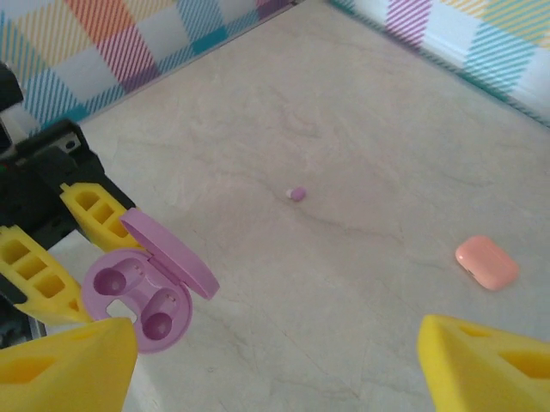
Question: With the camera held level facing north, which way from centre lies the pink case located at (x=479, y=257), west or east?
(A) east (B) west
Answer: A

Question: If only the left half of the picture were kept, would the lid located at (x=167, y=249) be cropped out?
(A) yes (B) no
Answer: B

